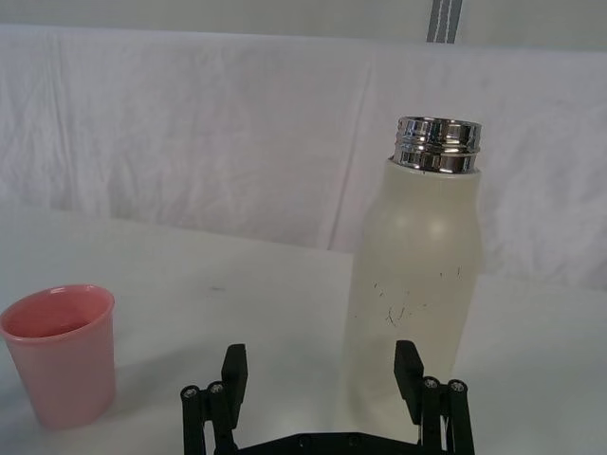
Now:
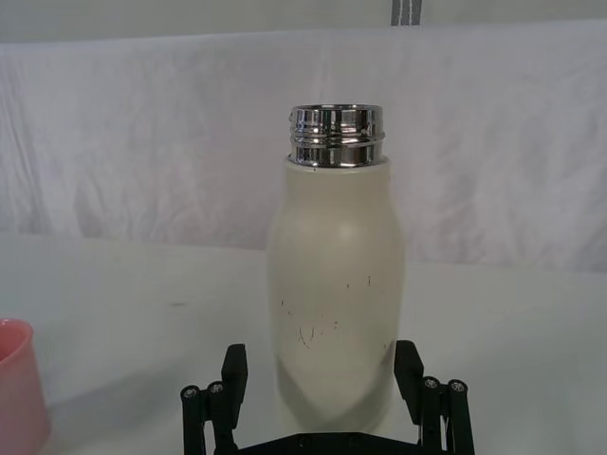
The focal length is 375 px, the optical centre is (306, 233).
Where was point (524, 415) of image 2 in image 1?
[550, 412]
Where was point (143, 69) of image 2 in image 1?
[191, 62]
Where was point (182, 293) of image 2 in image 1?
[220, 278]
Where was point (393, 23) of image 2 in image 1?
[429, 38]
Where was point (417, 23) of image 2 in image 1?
[453, 40]
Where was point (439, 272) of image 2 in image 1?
hidden
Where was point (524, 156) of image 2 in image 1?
[550, 176]
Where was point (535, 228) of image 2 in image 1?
[553, 245]
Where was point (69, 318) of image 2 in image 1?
[116, 294]
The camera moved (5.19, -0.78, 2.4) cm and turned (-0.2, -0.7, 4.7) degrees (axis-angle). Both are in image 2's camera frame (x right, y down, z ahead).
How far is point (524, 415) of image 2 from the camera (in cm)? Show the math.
In image 1: (550, 412)
Lens distortion: small
Without the rotation = (550, 412) rotated by (0.2, 0.7, -4.7) degrees = (570, 391)
Disparity in x = 570 - 524 = 46 px
Pixels from centre = 570 - 306 = 264 px
Depth = (focal length * move right - pixels from centre * move ahead) / disparity = (375 * 5.19 - 264 * 2.4) / 46 = (1946.25 - 633.6) / 46 = 1312.65 / 46 = 28.5 cm
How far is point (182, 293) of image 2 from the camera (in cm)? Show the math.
In image 1: (220, 278)
Lens distortion: small
Without the rotation = (220, 278) rotated by (0.2, 0.7, -4.7) degrees = (229, 283)
Disparity in x = 229 - 182 = 47 px
Pixels from centre = 229 - 306 = -77 px
Depth = (focal length * move right - pixels from centre * move ahead) / disparity = (375 * 5.19 - (-77) * 2.4) / 47 = (1946.25 - (-184.8)) / 47 = 2131.05 / 47 = 45.3 cm
